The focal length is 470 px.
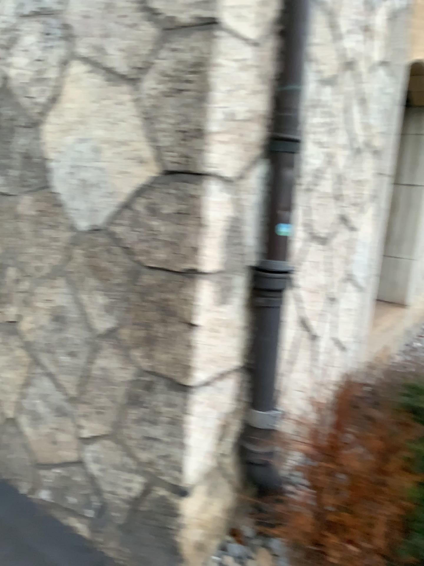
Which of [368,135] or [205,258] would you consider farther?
[368,135]

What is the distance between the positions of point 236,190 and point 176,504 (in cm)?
113

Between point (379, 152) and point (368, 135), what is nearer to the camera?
point (368, 135)

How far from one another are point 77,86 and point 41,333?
1.04 m

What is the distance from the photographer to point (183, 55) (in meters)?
1.44

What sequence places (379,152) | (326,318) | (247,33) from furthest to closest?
1. (379,152)
2. (326,318)
3. (247,33)

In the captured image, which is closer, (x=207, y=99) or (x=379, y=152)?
(x=207, y=99)

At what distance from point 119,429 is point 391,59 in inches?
91.0

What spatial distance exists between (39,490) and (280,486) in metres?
1.14

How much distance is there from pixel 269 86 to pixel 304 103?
148mm

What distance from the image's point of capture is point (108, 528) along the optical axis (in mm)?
1927

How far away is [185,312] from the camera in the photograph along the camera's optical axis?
61.3 inches

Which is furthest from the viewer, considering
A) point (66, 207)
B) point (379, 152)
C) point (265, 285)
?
point (379, 152)

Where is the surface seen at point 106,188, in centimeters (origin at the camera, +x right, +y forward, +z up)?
(-39, 171, 33)

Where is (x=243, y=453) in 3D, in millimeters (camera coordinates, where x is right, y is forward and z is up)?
(127, 1858, -703)

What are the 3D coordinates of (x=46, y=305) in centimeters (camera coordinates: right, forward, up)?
(-71, 201, -12)

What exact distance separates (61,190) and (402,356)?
2389mm

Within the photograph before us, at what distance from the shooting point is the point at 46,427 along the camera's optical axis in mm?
2111

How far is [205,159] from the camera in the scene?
144 centimetres

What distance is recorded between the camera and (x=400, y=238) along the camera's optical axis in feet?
14.4

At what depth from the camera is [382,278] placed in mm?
4527

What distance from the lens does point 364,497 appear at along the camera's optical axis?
1746 mm

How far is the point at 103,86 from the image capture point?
166 centimetres
